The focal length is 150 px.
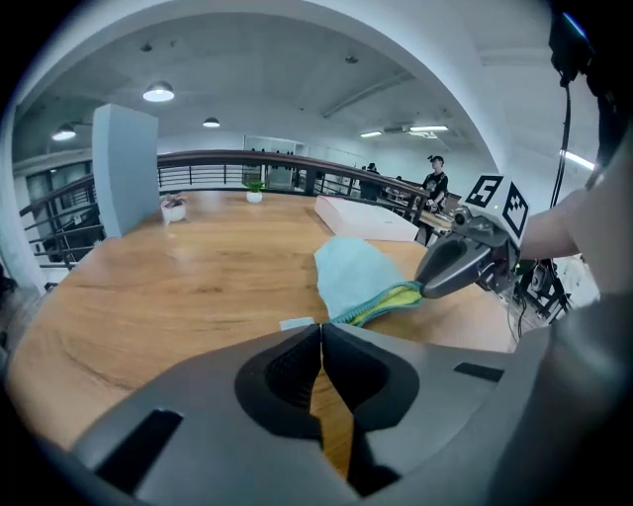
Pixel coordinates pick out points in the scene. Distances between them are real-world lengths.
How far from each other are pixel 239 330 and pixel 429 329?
0.256m

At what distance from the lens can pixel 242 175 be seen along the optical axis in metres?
5.408

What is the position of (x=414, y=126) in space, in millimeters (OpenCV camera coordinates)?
(2780, -3594, 3068)

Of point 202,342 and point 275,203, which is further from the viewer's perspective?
point 275,203

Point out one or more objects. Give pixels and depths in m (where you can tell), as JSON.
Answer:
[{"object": "pouch", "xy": [356, 272], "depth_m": 0.211}, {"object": "grey panel", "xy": [127, 169]}]

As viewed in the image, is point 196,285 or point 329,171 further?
point 329,171

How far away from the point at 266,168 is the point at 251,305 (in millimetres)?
6404

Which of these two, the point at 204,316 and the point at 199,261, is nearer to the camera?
the point at 204,316

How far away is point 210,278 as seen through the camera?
0.637 ft

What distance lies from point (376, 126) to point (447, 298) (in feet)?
21.444

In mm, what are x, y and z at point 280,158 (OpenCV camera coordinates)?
(-222, -552, 793)

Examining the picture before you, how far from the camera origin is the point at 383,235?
444mm

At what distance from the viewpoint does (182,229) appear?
0.295 metres

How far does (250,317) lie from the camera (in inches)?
6.24

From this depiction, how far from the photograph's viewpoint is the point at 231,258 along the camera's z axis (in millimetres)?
245

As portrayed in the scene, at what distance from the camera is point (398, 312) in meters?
0.201

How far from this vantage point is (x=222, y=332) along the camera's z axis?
13.3 cm

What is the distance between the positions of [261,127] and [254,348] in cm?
662.0
